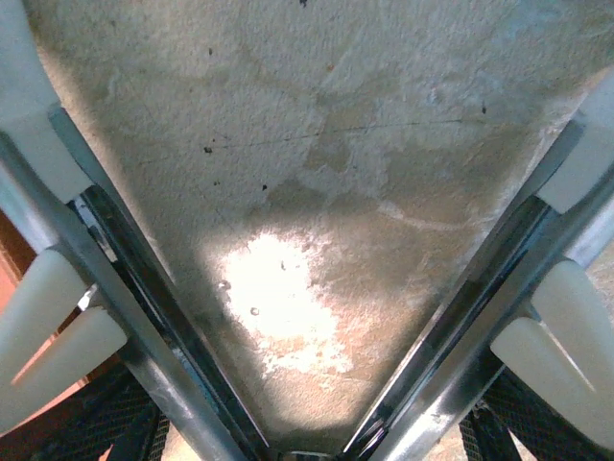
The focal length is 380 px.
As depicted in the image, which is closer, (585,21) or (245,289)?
(585,21)

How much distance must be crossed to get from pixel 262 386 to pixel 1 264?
66 millimetres

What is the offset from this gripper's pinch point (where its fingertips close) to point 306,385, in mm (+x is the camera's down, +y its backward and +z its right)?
(10, -6, -2)

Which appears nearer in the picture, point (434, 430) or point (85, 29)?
point (85, 29)

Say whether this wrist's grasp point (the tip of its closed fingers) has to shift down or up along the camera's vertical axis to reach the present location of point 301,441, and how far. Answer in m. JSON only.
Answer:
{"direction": "down", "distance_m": 0.031}

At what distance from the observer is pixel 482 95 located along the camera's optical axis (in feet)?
0.223

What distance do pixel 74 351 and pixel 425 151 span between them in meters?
0.073

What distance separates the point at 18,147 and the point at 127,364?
1.73 inches

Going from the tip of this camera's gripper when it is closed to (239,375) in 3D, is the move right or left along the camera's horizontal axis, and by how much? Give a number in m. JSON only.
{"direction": "left", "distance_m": 0.019}

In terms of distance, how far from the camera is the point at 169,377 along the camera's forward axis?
7.8 centimetres

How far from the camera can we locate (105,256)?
2.69 inches

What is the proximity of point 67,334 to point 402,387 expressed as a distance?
0.074m

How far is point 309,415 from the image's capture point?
106 mm

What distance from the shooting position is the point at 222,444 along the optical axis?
8.9 centimetres

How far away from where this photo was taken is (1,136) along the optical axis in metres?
0.058

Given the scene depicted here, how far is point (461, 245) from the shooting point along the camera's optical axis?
82 mm

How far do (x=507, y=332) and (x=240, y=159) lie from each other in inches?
2.39

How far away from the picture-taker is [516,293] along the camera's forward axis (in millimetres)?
69

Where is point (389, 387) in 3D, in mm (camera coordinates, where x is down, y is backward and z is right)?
(41, -97, 22)

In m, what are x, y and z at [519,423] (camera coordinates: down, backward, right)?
(0.034, -0.064, 0.037)

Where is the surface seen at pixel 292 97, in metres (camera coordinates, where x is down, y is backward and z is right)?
(-0.024, -0.068, -0.003)

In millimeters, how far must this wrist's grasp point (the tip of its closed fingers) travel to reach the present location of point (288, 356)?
6

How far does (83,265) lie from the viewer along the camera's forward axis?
0.065 m

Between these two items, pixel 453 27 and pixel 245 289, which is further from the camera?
pixel 245 289

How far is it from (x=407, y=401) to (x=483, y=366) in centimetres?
2.3
